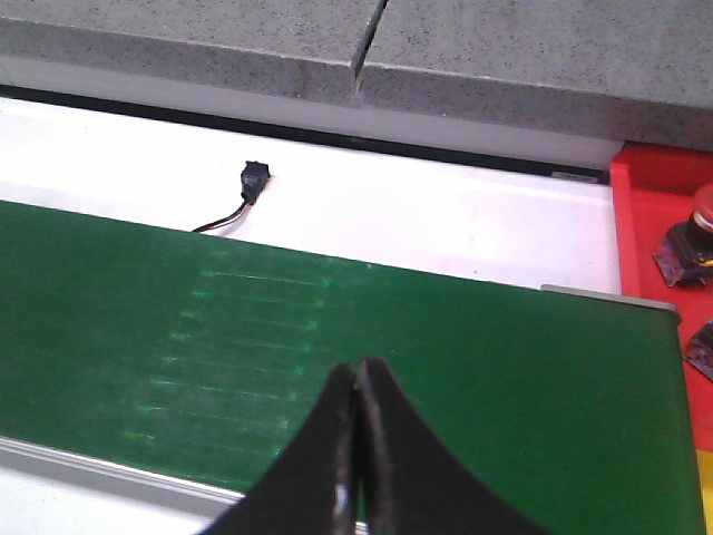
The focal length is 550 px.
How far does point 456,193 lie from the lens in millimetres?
472

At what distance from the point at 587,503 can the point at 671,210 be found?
0.954 feet

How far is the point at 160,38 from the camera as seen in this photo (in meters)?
0.455

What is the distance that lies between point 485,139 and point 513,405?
0.857 feet

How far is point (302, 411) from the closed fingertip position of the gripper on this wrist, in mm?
177

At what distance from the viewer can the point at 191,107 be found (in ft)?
1.732

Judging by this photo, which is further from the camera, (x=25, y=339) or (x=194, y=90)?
(x=194, y=90)

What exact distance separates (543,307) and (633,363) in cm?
5.4

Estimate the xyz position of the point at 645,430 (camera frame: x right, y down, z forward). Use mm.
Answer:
(146, 88, 276)

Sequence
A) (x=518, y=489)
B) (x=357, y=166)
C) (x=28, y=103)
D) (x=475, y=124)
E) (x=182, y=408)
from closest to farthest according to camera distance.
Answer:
1. (x=518, y=489)
2. (x=182, y=408)
3. (x=475, y=124)
4. (x=357, y=166)
5. (x=28, y=103)

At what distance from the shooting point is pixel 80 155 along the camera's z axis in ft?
1.672

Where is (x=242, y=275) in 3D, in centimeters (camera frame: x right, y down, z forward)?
(-6.8, 1.3, 33.7)

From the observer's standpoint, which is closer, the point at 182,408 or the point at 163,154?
the point at 182,408

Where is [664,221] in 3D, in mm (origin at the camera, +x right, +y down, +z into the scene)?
(251, -27, 445)

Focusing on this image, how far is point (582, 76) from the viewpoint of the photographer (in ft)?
1.353

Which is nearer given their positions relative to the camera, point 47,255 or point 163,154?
point 47,255

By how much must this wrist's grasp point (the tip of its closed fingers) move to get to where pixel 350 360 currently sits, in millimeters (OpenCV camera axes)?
(-4, 26, 185)

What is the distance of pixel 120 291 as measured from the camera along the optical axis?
333 millimetres

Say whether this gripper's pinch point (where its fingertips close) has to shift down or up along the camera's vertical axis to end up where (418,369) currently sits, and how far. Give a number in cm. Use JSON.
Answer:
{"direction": "down", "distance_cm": 3.0}

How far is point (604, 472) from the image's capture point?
26.4cm

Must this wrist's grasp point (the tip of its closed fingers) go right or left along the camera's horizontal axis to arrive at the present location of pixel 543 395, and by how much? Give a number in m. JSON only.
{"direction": "right", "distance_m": 0.096}

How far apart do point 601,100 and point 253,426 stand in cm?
33.1

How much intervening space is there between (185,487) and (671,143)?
0.407m

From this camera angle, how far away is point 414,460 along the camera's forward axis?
0.075 m

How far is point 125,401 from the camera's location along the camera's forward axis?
0.290 meters

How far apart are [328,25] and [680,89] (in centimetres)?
27.5

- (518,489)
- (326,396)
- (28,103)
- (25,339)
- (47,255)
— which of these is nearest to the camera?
(326,396)
